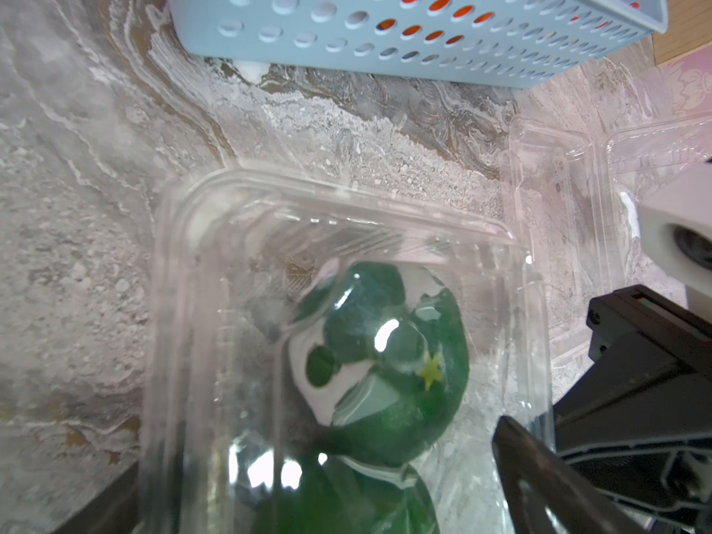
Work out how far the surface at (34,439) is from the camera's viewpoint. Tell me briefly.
It's roughly 8.9 centimeters from the lens.
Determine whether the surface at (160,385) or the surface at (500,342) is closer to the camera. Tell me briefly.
That's the surface at (160,385).
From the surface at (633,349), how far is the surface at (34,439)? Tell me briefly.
It's about 23.7 centimeters.
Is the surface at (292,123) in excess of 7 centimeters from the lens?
yes
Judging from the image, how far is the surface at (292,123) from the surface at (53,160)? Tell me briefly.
I get 8.9 centimeters.
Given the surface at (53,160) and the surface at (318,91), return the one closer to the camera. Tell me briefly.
It looks like the surface at (53,160) is nearer.
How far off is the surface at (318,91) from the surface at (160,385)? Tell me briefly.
Roughly 14.1 centimeters.
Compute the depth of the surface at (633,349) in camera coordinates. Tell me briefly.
Close to 14.6 centimeters.
